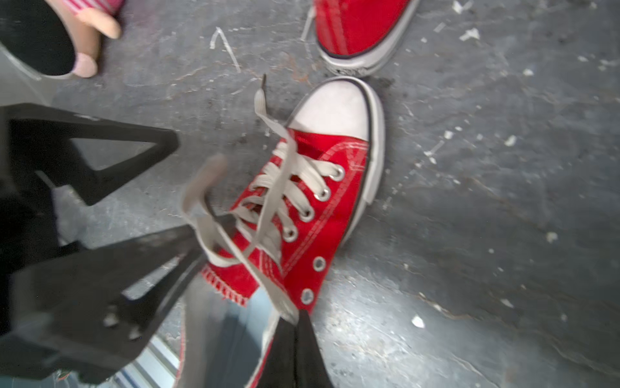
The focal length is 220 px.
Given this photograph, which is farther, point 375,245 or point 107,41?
point 107,41

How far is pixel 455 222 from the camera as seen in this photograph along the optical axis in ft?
0.516

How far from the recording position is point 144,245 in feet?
0.322

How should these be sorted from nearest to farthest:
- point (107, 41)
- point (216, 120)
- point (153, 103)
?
point (216, 120), point (153, 103), point (107, 41)

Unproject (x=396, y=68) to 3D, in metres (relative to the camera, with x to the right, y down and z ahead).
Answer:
(0.082, -0.098, 0.182)

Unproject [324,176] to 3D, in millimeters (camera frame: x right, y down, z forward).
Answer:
(17, -11, 151)

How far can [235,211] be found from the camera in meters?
0.141

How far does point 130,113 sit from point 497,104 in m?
0.407

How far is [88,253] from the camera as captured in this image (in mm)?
86

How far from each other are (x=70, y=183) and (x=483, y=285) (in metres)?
0.279

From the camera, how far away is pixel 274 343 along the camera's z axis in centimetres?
7.2

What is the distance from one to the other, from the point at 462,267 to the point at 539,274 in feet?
0.135

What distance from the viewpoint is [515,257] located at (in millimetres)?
144

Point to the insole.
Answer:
(228, 336)

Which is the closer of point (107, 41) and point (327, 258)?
point (327, 258)

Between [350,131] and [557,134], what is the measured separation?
0.436 ft

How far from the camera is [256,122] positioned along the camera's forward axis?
227mm

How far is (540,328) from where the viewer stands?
0.137 metres
